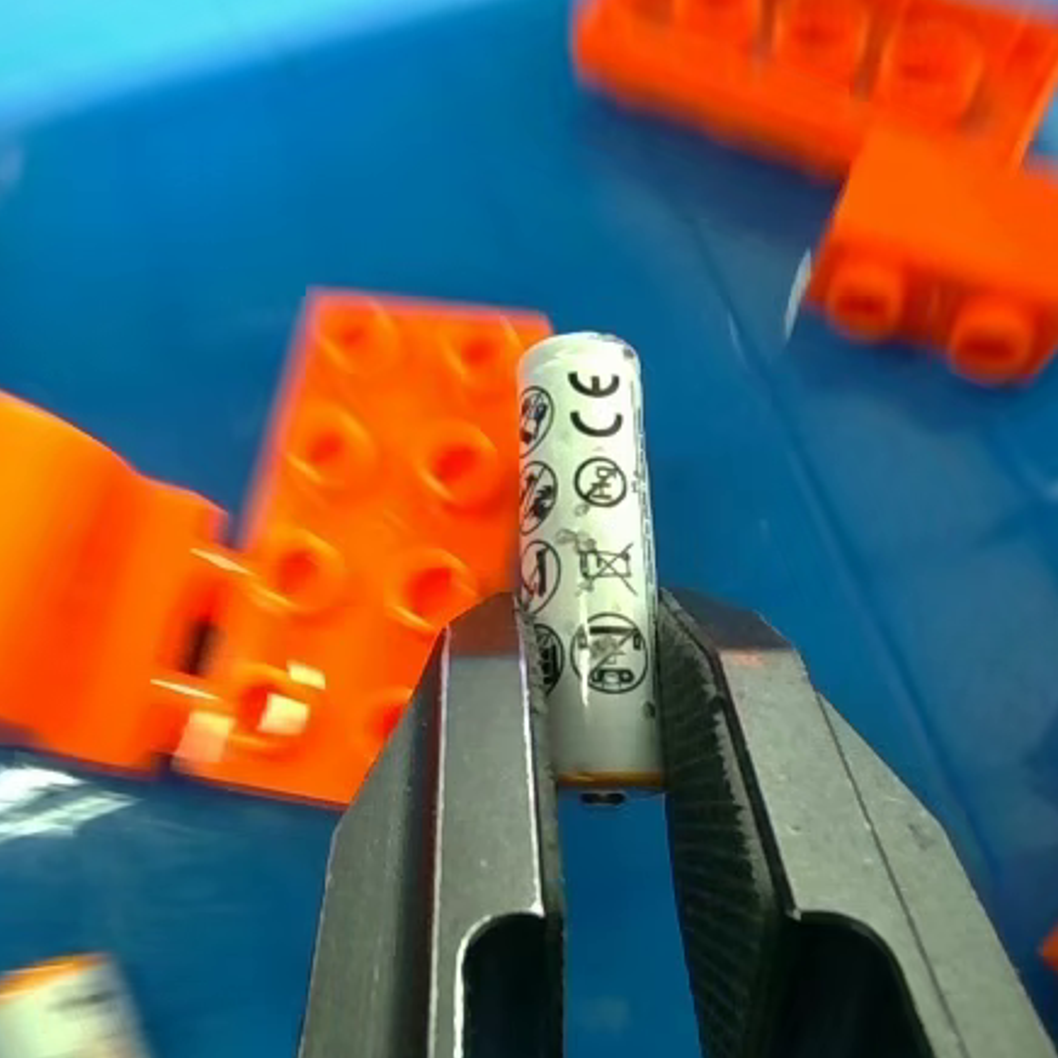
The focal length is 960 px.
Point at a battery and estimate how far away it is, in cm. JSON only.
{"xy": [583, 505], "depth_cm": 10.1}
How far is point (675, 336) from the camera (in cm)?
13.0
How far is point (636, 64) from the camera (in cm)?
14.2
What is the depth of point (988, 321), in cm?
12.2
